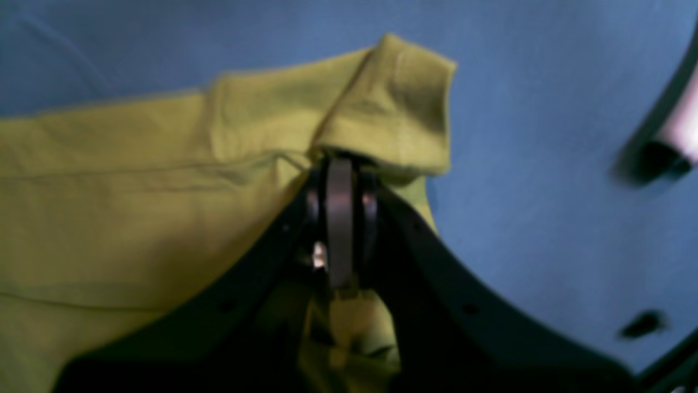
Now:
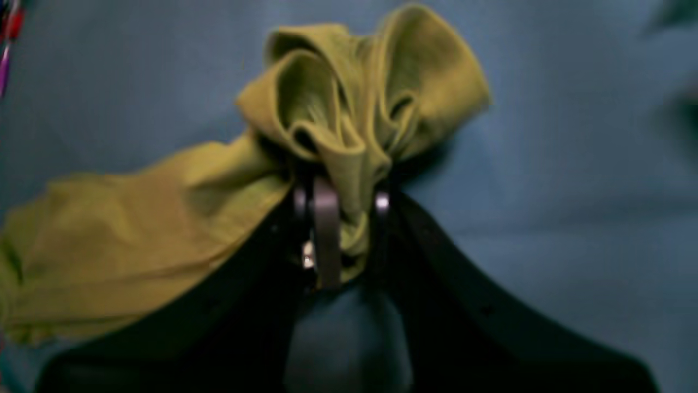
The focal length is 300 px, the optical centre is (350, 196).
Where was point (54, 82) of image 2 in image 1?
out of view
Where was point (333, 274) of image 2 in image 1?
on the gripper
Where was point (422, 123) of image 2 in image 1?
moved
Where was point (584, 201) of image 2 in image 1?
out of view
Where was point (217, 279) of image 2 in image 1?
on the gripper
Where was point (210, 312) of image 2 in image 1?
on the gripper
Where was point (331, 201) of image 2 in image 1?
moved
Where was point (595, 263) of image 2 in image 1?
out of view
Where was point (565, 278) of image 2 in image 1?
out of view
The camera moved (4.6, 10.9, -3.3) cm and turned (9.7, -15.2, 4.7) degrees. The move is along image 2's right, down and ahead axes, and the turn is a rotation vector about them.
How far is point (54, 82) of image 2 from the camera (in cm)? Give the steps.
Same point in image 1: out of view, so can't triangulate
Depth ≈ 30.1 cm
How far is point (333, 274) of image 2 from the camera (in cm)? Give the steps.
Same point in image 1: it moves with the camera, so can't triangulate
Depth ≈ 9.7 cm
